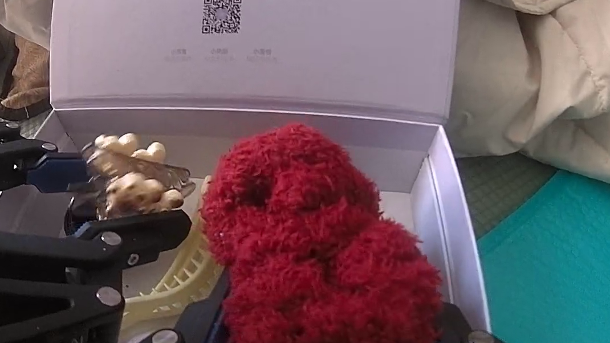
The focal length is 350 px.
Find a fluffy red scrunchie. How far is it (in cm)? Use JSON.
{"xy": [334, 299], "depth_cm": 8.1}
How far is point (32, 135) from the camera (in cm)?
22.3
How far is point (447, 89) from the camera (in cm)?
15.9
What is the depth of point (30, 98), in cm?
22.9
